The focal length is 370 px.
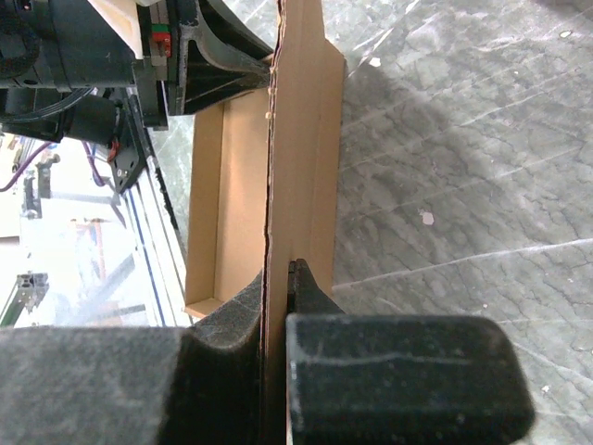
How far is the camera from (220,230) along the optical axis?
1.051 feet

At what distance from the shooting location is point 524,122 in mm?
182

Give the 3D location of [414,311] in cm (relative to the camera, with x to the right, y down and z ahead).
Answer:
(6.5, 5.4, 21.2)

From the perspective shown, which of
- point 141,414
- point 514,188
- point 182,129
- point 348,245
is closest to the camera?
point 141,414

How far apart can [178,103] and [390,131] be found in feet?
0.445

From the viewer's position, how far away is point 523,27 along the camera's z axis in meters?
0.186

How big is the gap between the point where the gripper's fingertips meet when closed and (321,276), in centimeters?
8.4

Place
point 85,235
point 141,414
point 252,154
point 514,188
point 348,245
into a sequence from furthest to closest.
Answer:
point 85,235 > point 252,154 > point 348,245 > point 514,188 > point 141,414

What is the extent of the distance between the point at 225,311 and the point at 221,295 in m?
0.233

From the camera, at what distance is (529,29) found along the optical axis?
0.184m

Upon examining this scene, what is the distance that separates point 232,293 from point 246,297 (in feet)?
0.697

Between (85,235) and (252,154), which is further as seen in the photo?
(85,235)

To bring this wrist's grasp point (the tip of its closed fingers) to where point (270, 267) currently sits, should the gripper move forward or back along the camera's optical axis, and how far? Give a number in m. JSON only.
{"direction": "back", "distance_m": 0.054}

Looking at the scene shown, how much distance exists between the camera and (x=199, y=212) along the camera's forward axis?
0.314 metres

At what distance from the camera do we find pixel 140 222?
0.446 m

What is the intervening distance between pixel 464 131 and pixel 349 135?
77 mm

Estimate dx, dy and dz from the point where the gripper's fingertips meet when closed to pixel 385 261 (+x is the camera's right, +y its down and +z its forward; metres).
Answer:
(0.054, 0.009, 0.077)

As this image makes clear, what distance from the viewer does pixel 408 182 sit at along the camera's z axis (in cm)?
22.1

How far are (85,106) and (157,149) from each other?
10.9 cm

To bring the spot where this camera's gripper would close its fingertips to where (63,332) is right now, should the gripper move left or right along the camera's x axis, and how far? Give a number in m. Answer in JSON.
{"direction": "left", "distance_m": 0.020}

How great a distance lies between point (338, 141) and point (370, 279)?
9.8 cm

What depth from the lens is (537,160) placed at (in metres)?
0.177

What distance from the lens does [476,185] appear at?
19.5 cm

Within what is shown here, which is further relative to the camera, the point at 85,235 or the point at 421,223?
the point at 85,235

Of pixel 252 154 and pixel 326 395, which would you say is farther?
pixel 252 154

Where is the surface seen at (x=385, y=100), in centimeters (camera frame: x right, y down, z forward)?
(5.3, -7.7, 23.5)

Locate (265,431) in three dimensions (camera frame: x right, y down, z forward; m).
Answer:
(-0.008, 0.044, 0.076)
